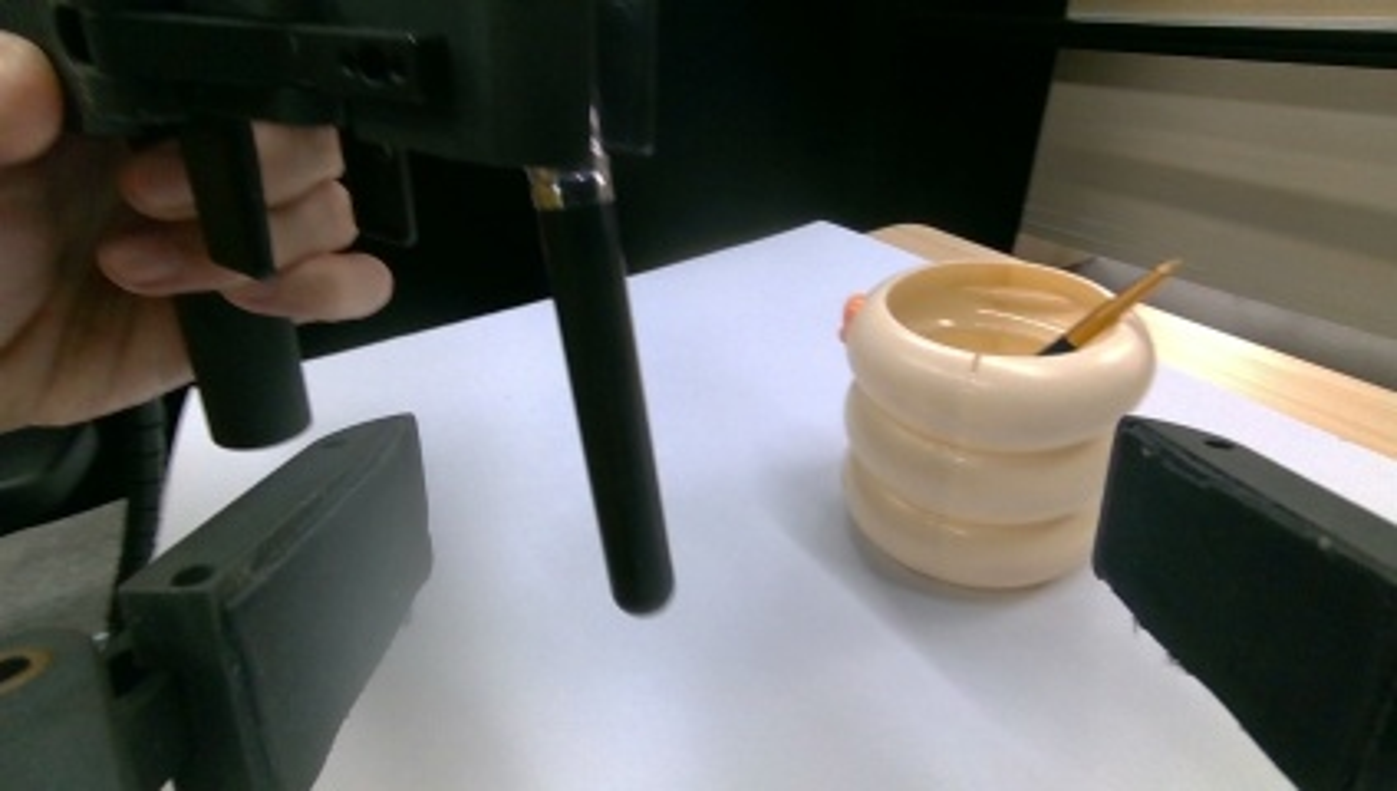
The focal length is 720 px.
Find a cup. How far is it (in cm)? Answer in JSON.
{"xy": [983, 420], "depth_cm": 22.5}
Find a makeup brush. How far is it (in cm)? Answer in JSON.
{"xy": [1108, 311], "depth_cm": 23.5}
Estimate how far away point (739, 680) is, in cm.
24.6
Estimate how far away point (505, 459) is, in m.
0.367
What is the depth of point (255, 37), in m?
0.101
